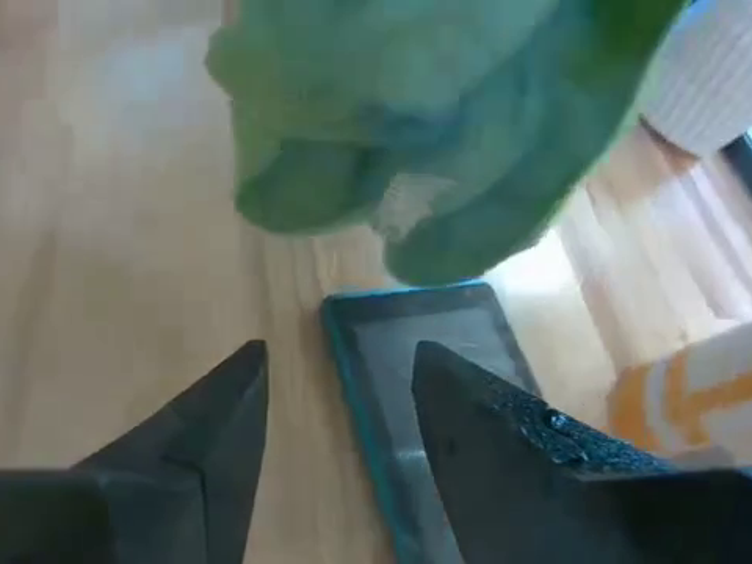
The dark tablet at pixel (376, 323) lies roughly 140 mm from the fingertips.
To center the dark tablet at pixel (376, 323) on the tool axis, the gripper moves 22 mm to the right and 50 mm down.
